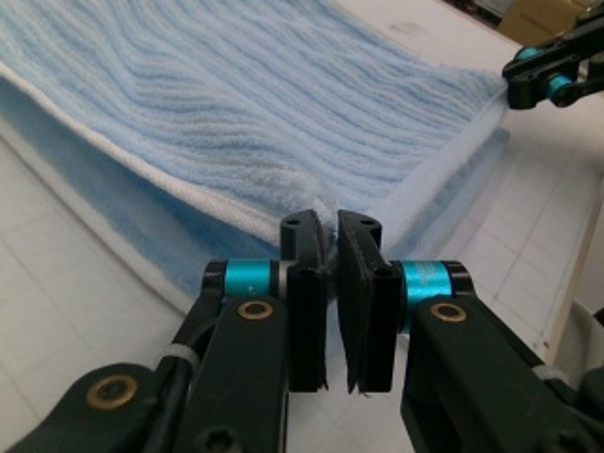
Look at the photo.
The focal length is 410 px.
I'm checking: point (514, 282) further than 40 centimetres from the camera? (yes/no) No
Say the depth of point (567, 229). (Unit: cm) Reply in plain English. The estimated depth of point (567, 229) from the camera is 24.6 centimetres.
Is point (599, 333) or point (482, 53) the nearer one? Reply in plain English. Between point (482, 53) and point (599, 333), the nearer to the camera turns out to be point (599, 333).
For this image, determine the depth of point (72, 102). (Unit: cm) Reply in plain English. Judging by eye, point (72, 102) is 17.2 centimetres from the camera.
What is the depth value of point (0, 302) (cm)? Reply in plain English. The depth of point (0, 302) is 11.9 centimetres.
